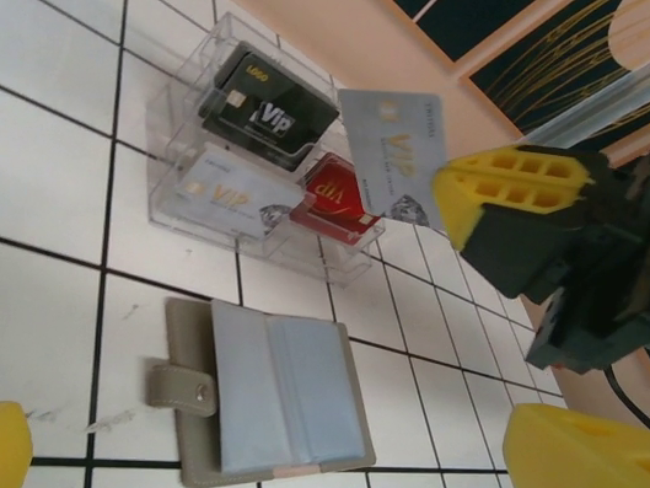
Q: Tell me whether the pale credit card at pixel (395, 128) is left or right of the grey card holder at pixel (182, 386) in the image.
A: right
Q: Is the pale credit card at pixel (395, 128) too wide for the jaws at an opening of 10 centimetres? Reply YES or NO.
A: NO
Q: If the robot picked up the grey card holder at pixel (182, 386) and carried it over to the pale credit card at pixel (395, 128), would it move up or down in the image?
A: up
